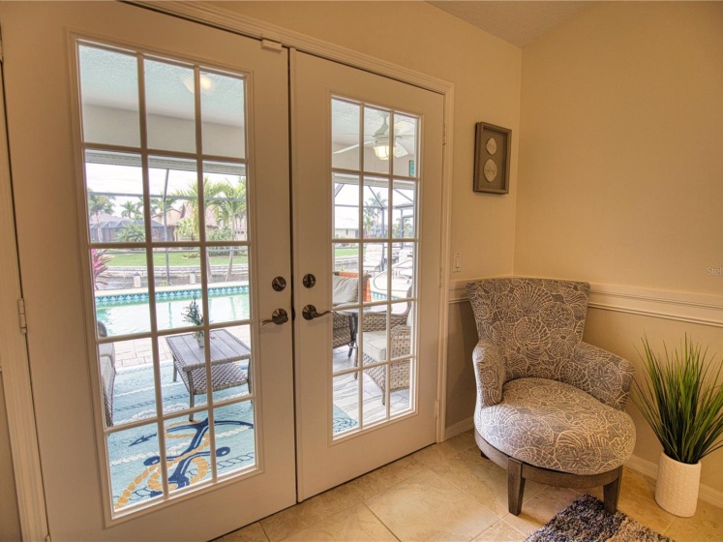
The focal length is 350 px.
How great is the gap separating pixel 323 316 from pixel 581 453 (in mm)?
1214

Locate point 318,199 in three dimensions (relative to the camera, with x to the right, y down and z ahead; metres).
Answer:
(-0.20, -0.33, 1.61)

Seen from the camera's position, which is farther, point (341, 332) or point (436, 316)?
point (436, 316)

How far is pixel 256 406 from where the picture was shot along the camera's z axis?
1.53 meters

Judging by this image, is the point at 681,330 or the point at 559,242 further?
the point at 559,242

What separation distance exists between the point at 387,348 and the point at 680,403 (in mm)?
1337

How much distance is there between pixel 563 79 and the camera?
2.21 meters

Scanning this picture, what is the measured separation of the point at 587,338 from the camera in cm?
221

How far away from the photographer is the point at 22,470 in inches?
45.0

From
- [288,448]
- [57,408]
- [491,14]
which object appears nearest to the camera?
[57,408]

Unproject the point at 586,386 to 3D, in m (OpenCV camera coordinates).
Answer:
(1.17, 0.60, 1.86)

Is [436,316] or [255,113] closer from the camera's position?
[255,113]

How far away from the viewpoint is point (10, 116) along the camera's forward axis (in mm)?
1057

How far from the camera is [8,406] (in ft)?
3.65

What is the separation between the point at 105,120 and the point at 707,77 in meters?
2.60

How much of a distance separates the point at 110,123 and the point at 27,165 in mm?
281

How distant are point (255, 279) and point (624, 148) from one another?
2.11 meters

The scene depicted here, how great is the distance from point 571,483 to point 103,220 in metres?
2.09

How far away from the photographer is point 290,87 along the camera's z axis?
1.50 m

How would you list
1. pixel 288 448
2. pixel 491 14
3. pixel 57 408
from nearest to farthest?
pixel 57 408, pixel 288 448, pixel 491 14

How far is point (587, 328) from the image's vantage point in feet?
7.22

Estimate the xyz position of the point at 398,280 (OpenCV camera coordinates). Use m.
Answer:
(0.20, 0.05, 1.95)

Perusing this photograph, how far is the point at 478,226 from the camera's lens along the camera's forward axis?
2.30m
